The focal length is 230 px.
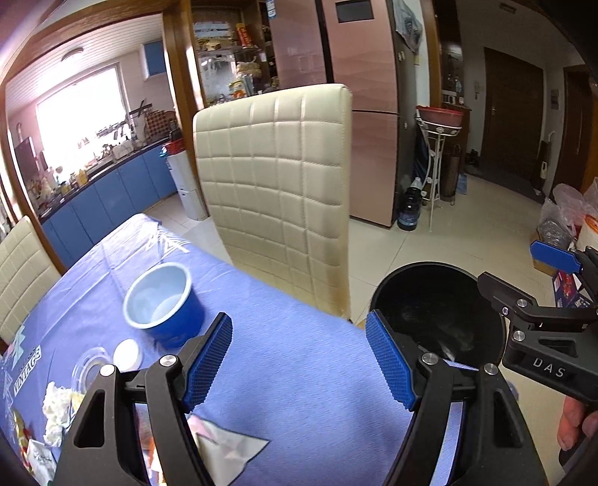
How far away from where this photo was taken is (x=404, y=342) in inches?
3.27

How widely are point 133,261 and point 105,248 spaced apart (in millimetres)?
165

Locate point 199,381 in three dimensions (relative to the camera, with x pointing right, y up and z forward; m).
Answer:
(-0.037, -0.048, 0.071)

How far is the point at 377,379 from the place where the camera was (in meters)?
0.16

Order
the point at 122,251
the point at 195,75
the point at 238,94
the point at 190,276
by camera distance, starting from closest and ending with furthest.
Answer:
the point at 190,276
the point at 122,251
the point at 195,75
the point at 238,94

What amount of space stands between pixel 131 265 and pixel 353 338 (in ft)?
1.19

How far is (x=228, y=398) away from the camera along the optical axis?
0.524 feet

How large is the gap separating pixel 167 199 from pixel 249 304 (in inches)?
121.89

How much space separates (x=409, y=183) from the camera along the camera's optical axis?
1625 mm

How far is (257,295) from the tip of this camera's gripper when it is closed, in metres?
0.13

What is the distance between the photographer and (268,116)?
347 millimetres

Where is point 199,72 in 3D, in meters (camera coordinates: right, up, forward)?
(-0.722, 1.314, 1.150)

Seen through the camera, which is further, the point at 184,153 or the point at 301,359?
the point at 184,153

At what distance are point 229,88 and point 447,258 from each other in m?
2.13

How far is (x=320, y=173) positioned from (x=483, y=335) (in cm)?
38.2

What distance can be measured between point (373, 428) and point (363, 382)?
0.04 m

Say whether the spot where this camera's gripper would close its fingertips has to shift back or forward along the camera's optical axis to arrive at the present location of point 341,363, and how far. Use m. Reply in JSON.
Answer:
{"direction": "forward", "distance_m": 0.046}

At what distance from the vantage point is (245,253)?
24.37 inches

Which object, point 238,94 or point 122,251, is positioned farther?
point 238,94

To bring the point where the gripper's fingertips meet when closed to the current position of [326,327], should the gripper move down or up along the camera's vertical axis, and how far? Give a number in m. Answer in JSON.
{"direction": "down", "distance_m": 0.034}

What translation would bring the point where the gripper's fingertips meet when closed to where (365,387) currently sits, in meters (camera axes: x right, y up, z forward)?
(0.053, -0.072, 0.025)

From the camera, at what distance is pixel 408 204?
57.19 inches

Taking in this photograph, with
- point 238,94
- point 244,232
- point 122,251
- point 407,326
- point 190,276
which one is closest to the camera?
point 190,276

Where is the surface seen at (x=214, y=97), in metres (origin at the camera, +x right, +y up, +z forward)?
(-0.720, 1.338, 1.522)

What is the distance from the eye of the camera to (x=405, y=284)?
349 millimetres

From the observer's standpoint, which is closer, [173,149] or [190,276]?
[190,276]

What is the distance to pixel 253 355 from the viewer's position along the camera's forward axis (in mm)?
191
